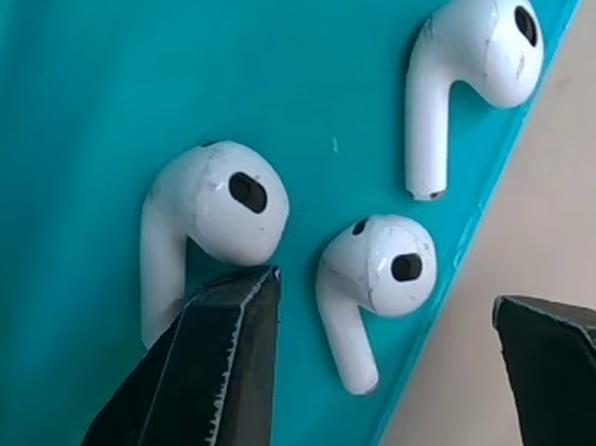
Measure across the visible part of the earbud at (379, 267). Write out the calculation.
True span ~ 2.4 cm
Opposite edges: (331, 350), (408, 220)
Apparent span = sqrt((408 - 331)**2 + (350 - 220)**2) = 151 px
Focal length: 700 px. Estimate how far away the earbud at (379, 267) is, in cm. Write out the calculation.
Depth = focal length * true span / apparent span = 700 * 2.4 / 151 = 11.1 cm
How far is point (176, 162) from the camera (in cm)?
8.8
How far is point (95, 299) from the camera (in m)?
0.092
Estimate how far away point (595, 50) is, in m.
0.108
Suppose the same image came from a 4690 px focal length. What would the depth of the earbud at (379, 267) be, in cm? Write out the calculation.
Depth = focal length * true span / apparent span = 4690 * 2.4 / 151 = 74.5 cm
